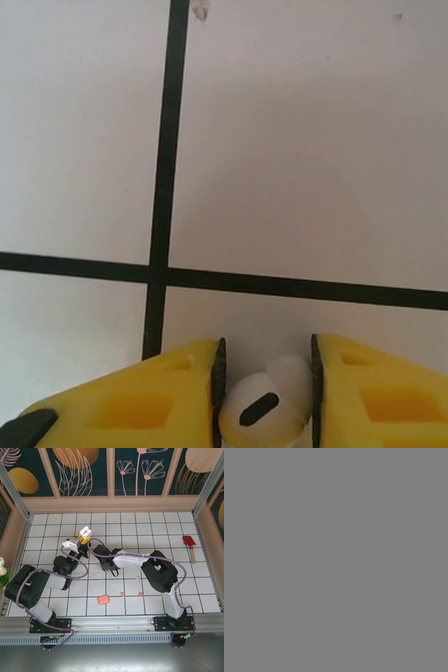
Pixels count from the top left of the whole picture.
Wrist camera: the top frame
- How close are the fingertips to the white earbud at (259,415), distance-wise, in centimeters?
- 1.5 centimetres.
